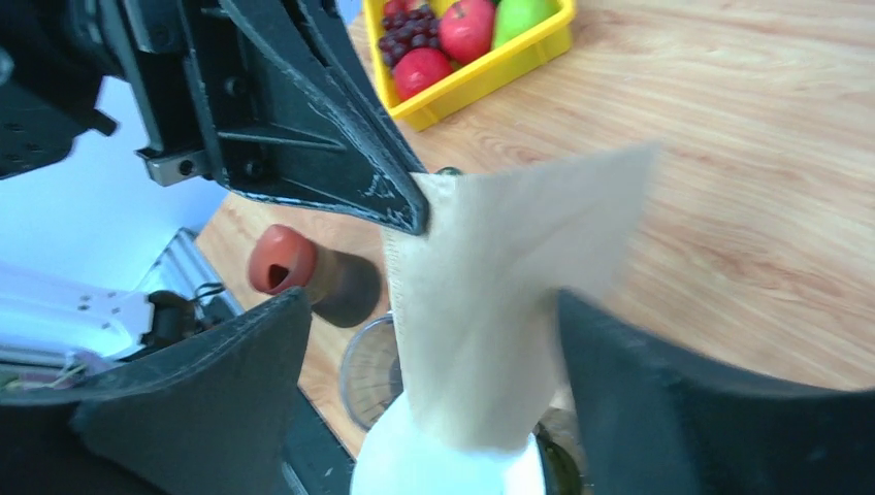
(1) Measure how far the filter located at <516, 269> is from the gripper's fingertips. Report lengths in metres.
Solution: The gap from the gripper tips to the filter located at <516, 269> is around 0.036 m.
